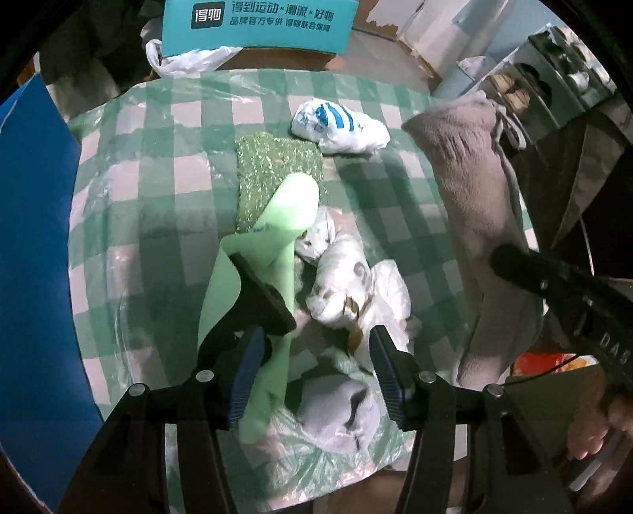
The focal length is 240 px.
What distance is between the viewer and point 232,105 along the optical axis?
7.22 inches

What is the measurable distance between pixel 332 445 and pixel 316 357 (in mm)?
67

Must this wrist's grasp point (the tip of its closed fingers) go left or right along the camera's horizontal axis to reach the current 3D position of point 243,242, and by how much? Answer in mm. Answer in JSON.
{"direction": "left", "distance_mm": 44}

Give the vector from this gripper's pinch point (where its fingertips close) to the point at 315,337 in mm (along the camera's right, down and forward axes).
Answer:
(1, 18, 44)

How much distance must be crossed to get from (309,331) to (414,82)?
4.823 ft

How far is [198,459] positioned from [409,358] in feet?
0.265

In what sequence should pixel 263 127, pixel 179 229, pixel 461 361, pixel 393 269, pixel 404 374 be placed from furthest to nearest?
pixel 263 127 → pixel 393 269 → pixel 179 229 → pixel 461 361 → pixel 404 374

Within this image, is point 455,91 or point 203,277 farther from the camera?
point 455,91

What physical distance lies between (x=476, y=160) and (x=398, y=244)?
4.99 inches

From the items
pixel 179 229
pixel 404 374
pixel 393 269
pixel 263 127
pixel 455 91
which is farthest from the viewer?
pixel 455 91

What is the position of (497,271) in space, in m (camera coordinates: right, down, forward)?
(0.110, 0.003, 0.117)

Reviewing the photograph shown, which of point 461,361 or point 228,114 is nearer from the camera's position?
point 461,361

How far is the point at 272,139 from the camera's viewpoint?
0.183 meters

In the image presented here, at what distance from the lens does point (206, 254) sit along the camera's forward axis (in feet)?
0.515

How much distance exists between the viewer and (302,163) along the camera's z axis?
19.0 centimetres

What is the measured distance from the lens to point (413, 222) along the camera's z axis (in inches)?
9.33

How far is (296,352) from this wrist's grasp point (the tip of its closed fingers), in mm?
47

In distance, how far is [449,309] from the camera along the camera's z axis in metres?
0.223

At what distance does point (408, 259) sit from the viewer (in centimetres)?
22.3

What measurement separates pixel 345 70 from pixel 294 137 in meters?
0.970

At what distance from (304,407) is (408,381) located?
0.265 ft

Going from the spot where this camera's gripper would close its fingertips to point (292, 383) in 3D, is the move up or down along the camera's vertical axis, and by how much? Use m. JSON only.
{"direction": "down", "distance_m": 0.049}

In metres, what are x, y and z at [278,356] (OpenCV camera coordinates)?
(-0.022, 0.053, 0.136)

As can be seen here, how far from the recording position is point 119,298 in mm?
119

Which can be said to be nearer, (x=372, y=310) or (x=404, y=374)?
(x=404, y=374)

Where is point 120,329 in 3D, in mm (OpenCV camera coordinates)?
(-125, 41, 115)

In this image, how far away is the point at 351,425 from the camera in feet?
0.399
